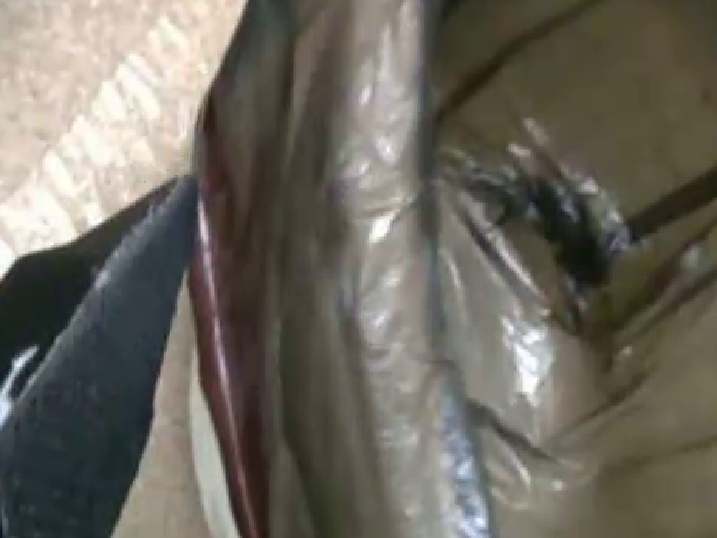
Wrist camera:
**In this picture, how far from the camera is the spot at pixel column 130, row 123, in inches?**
about 12.5 inches

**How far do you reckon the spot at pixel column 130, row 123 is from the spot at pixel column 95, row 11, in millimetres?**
about 39 millimetres

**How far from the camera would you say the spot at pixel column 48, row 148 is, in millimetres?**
about 304 millimetres

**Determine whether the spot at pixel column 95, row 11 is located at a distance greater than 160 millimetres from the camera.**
yes

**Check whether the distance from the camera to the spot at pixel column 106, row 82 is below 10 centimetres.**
no

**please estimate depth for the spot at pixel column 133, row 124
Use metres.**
about 0.318 metres

